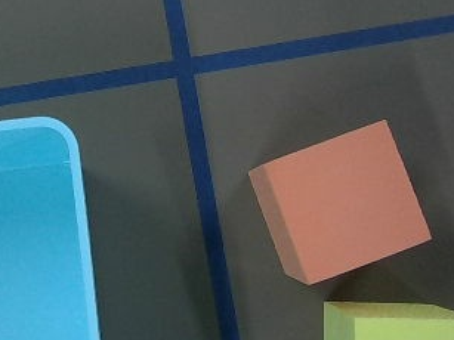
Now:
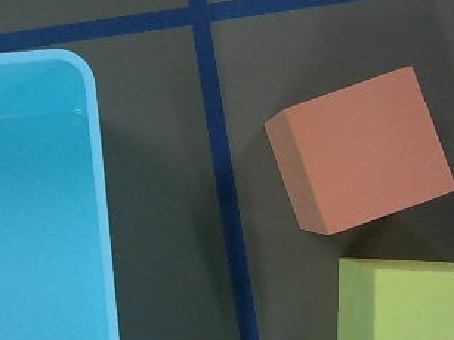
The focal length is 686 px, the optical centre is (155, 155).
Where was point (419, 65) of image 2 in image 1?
[395, 115]
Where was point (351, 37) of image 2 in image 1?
[330, 87]
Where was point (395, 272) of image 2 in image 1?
[374, 320]
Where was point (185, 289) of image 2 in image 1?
[174, 334]
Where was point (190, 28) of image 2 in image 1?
[174, 81]
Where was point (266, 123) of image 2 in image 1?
[250, 172]
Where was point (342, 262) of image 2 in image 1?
[327, 306]
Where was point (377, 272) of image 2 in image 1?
[357, 320]
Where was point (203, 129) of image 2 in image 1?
[189, 178]
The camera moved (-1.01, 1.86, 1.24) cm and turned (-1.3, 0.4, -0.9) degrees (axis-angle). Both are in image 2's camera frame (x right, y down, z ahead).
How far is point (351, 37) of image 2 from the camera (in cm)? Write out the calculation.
Match in image 1: (330, 87)
Lens distortion: small
Without the rotation = (330, 87) rotated by (1.3, -0.4, 0.9) degrees = (327, 74)
Parallax in y = 74 - 37 = 37 px
Pixels from centre = 74 - 155 = -81 px
Depth = (focal length × move down - pixels from centre × move ahead) / parallax = (686 × 1.86 - (-81) × 1.24) / 37 = (1275.96 - (-100.44)) / 37 = 1376.4 / 37 = 37.2 cm
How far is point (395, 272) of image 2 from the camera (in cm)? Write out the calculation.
Match in image 1: (374, 320)
Lens distortion: small
Without the rotation = (374, 320) rotated by (1.3, -0.4, 0.9) degrees = (365, 307)
Parallax in y = 307 - 272 = 35 px
Pixels from centre = 307 - 155 = 152 px
Depth = (focal length × move down - pixels from centre × move ahead) / parallax = (686 × 1.86 - 152 × 1.24) / 35 = (1275.96 - 188.48) / 35 = 1087.48 / 35 = 31.1 cm
